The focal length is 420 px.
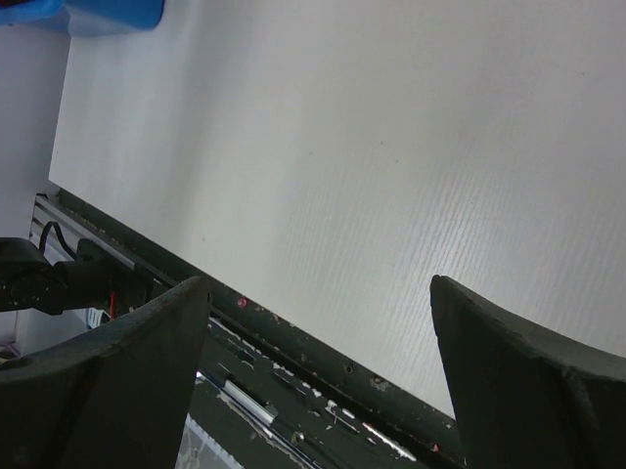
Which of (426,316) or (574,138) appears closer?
(574,138)

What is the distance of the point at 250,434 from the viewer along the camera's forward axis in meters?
0.404

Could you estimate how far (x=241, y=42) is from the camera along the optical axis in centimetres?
43.6

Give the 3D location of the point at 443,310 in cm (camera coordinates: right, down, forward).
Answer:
(4.1, 2.4, 13.3)

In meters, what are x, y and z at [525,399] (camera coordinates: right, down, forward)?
(0.040, 0.031, 0.079)

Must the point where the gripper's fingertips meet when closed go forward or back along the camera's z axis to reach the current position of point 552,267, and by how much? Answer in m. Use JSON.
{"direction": "forward", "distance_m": 0.103}

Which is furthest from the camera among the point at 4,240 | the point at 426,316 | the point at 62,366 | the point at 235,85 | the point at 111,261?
the point at 111,261

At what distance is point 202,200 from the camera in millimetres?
467

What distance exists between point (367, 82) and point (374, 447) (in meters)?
0.288

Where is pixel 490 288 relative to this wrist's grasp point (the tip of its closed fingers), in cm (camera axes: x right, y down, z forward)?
(11.5, 1.8, 12.5)

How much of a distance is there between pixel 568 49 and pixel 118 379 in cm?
29.1

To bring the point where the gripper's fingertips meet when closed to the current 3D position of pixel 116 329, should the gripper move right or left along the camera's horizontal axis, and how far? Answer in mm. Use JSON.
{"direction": "left", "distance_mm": 46}

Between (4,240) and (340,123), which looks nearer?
(340,123)

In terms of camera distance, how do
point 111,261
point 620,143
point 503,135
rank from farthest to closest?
point 111,261
point 503,135
point 620,143

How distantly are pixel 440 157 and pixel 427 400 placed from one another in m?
0.174

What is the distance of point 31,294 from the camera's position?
0.479 meters

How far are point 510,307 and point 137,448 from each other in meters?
0.240

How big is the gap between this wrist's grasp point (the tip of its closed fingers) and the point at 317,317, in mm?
221

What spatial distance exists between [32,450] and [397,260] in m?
0.277

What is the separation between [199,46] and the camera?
48.0 centimetres

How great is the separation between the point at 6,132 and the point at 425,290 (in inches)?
29.30

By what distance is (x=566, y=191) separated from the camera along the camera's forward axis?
249mm

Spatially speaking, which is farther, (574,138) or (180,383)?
(574,138)

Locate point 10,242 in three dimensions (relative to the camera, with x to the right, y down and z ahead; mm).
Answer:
(-354, 10, 500)

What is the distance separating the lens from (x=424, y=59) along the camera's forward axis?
30.9 centimetres

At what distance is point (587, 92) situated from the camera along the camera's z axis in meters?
0.243

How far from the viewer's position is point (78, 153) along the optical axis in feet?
2.185
